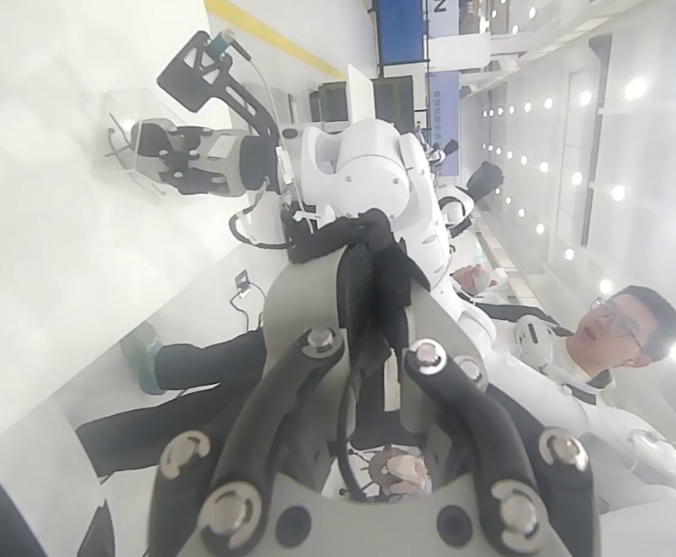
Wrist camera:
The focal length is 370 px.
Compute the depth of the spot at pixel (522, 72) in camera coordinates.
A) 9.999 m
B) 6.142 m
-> B)
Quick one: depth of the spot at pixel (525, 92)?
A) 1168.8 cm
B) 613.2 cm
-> B)
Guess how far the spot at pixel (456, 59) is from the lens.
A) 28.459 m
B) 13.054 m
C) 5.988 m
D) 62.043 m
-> C)
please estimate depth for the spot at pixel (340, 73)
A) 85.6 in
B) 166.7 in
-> B)
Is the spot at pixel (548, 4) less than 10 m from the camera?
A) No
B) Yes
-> B)
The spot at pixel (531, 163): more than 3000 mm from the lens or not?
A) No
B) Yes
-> B)
